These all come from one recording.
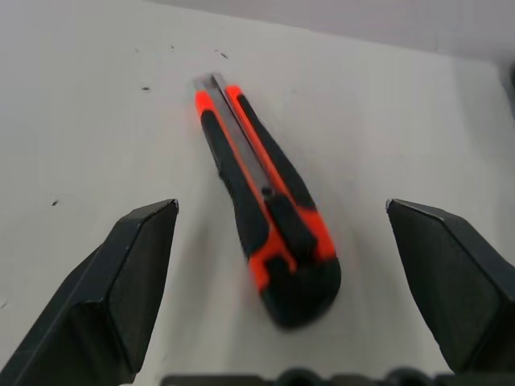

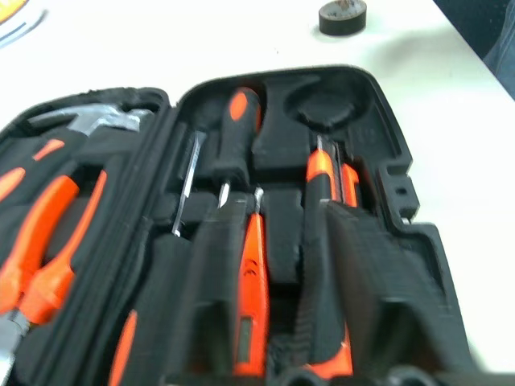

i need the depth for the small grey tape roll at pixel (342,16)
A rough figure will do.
11 inches
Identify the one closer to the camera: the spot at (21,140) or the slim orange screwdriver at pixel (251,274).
the slim orange screwdriver at pixel (251,274)
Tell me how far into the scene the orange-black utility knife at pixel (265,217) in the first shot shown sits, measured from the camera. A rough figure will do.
5 inches
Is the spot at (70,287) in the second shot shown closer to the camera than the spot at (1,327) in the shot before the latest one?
no
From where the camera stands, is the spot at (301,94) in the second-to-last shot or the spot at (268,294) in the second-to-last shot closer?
the spot at (268,294) in the second-to-last shot
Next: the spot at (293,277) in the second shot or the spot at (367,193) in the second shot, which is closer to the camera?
the spot at (293,277) in the second shot
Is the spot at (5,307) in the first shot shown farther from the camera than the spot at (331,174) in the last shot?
no
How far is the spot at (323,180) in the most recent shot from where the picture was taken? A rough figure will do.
6 inches
